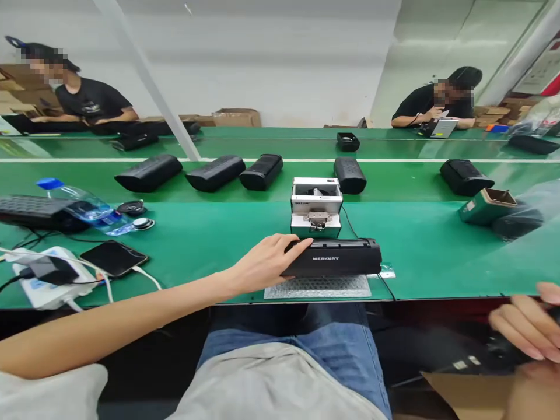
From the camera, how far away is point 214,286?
31.5 cm

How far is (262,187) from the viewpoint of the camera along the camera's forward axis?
2.294 ft

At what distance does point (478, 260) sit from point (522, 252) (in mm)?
138

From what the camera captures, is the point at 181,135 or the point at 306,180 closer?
the point at 306,180

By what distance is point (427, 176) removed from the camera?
0.767 m

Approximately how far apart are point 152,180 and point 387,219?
0.864 meters

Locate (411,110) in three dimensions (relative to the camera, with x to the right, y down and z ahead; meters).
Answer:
(1.100, -1.104, 1.373)

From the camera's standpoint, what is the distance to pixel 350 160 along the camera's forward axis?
70.1 centimetres

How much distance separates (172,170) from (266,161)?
1.370 ft

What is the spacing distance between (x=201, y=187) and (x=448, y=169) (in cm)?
100.6

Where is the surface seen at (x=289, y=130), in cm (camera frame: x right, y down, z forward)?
(7.4, -76.2, 132.8)

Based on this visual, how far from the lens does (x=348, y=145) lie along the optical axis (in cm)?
100.1

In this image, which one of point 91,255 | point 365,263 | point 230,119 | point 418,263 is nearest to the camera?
point 365,263

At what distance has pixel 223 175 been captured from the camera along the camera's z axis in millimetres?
739

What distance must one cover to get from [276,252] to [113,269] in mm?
412

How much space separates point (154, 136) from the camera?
4.388 feet

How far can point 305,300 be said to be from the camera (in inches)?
15.06

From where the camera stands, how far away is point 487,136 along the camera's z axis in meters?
1.338

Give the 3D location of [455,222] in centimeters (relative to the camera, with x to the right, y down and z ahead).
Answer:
(57.5, 5.3, 51.8)

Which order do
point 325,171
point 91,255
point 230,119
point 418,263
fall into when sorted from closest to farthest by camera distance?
point 418,263
point 91,255
point 325,171
point 230,119

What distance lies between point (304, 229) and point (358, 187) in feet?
1.061

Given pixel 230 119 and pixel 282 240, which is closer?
pixel 282 240

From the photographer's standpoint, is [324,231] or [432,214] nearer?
[324,231]
